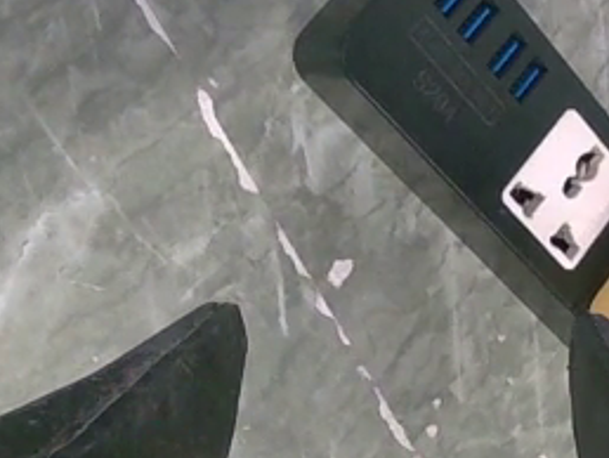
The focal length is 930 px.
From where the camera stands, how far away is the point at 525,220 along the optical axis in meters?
0.25

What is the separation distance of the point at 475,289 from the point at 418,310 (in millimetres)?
20

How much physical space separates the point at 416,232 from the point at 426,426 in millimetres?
60

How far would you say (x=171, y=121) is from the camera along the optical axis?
0.791 ft

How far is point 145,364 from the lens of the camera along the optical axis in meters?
0.12

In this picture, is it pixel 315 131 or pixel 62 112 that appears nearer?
pixel 62 112

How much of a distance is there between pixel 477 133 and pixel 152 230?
0.09 metres

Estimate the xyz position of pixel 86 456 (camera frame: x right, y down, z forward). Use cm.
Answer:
(-2.1, 2.2, 9.3)

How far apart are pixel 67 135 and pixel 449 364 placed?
0.422 ft

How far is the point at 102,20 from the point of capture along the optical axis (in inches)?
9.12

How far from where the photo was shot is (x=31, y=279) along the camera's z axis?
0.23 meters

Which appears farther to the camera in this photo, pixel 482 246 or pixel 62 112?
pixel 482 246

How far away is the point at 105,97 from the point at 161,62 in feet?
0.05

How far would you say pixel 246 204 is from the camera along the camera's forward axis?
0.25 m

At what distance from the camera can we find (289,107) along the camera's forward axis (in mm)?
251

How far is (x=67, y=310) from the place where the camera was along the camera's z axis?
0.782 ft

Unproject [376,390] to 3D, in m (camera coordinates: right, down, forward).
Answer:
(0.022, 0.048, 0.273)

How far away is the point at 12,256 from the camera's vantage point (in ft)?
0.76

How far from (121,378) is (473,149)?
0.14m

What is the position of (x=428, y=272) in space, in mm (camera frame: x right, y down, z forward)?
(37, 13, 273)
